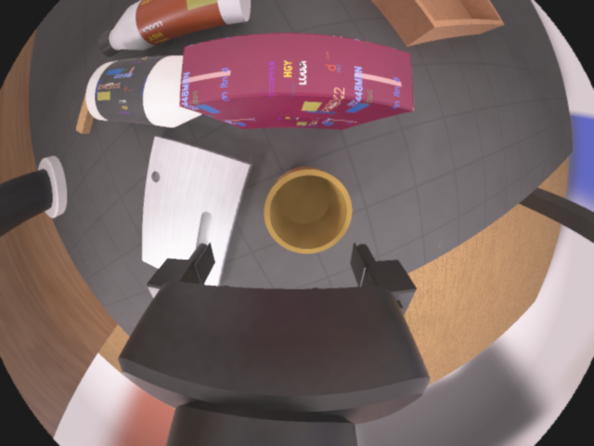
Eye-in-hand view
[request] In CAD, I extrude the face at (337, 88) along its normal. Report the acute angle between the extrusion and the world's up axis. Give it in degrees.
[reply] 0
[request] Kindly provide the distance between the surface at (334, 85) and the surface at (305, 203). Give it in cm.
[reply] 12
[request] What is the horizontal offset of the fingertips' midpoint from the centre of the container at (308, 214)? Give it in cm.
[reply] 3
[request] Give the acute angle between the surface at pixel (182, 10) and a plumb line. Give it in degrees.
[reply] 43
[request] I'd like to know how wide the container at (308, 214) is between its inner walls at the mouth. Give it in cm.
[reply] 5
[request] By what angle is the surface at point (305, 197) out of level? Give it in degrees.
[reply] 0
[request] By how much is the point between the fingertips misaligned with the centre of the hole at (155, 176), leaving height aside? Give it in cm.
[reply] 12
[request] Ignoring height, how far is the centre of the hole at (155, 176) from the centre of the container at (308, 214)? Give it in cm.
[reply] 13
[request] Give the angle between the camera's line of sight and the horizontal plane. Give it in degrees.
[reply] 69
